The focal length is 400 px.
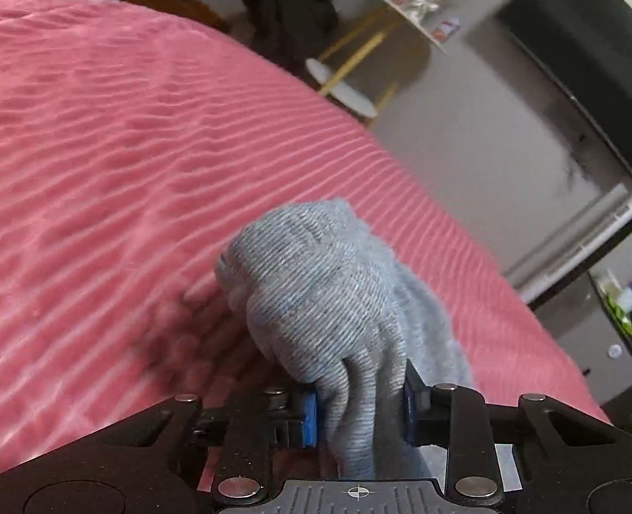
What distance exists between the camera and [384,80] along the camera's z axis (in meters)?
1.809

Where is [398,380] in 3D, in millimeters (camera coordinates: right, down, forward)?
(25, 39, 120)

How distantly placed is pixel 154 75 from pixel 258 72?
160 millimetres

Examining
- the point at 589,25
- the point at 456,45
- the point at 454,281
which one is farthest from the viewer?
the point at 456,45

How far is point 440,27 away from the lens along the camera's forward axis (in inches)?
55.65

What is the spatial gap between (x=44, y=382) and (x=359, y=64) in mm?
2009

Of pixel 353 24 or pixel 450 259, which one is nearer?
pixel 450 259

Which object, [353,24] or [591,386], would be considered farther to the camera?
[353,24]

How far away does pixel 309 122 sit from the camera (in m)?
0.413

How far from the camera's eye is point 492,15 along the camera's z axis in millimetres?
1547

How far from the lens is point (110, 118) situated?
22.6cm

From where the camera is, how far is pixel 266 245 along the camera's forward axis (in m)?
0.136

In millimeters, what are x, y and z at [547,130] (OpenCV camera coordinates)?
(1069, -611, 1598)

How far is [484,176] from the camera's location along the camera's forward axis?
5.829 feet

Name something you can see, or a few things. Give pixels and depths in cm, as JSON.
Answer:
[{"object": "pink bed cover", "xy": [86, 176], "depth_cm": 18.8}, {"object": "gray pants", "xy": [323, 305], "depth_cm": 12.2}]

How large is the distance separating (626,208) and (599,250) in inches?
8.76

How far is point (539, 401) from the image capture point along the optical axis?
8.5 cm

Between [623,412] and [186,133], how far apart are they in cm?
199.7
